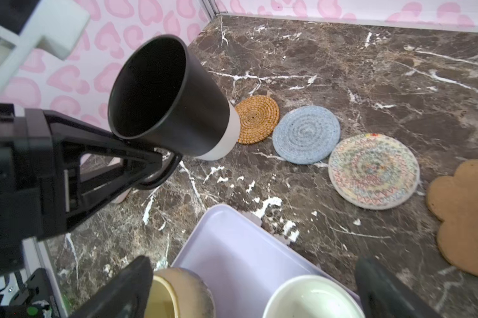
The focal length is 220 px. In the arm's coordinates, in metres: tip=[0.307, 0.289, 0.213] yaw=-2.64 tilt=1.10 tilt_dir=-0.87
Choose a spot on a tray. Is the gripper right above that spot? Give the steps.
Tray: pixel (242, 261)
Spot straight below the gripper: (298, 281)
Error right in the picture ≈ -0.088 m
Error up in the picture ≈ 0.029 m
Picture right, in the arm's axes = (cos(yaw), sin(yaw)) = (cos(-2.64), sin(-2.64)) = (-0.877, -0.481)
Picture up, in the arm's axes = (-sin(yaw), cos(yaw)) = (0.481, -0.877)
Move = error right · picture right + error up · picture up = -0.088 · (-0.877, -0.481) + 0.029 · (0.481, -0.877) = (0.091, 0.017) m
Target = tip + move = (0.307, 0.289) + (0.091, 0.017) = (0.398, 0.306) m
Length of the move = √(0.091² + 0.017²) = 0.093 m
Lined up (within 0.02 m)? 0.093 ≥ 0.02, so no
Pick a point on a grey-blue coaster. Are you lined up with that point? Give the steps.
Grey-blue coaster: pixel (307, 131)
Spot straight below the gripper: (298, 281)
Error right in the picture ≈ 0.026 m
Error up in the picture ≈ 0.201 m
Picture right, in the arm's axes = (cos(yaw), sin(yaw)) = (cos(-2.64), sin(-2.64)) = (-0.877, -0.481)
Picture up, in the arm's axes = (-sin(yaw), cos(yaw)) = (0.481, -0.877)
Move = error right · picture right + error up · picture up = 0.026 · (-0.877, -0.481) + 0.201 · (0.481, -0.877) = (0.074, -0.189) m
Target = tip + move = (0.307, 0.289) + (0.074, -0.189) = (0.381, 0.100) m
Length of the move = √(0.074² + (-0.189)²) = 0.203 m
Lined up (within 0.02 m)? 0.203 ≥ 0.02, so no
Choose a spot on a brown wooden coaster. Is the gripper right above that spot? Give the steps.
Brown wooden coaster: pixel (258, 109)
Spot straight below the gripper: (298, 281)
Error right in the picture ≈ -0.057 m
Error up in the picture ≈ 0.275 m
Picture right, in the arm's axes = (cos(yaw), sin(yaw)) = (cos(-2.64), sin(-2.64)) = (-0.877, -0.481)
Picture up, in the arm's axes = (-sin(yaw), cos(yaw)) = (0.481, -0.877)
Move = error right · picture right + error up · picture up = -0.057 · (-0.877, -0.481) + 0.275 · (0.481, -0.877) = (0.182, -0.214) m
Target = tip + move = (0.307, 0.289) + (0.182, -0.214) = (0.489, 0.075) m
Length of the move = √(0.182² + (-0.214)²) = 0.281 m
Lined up (within 0.02 m)? 0.281 ≥ 0.02, so no
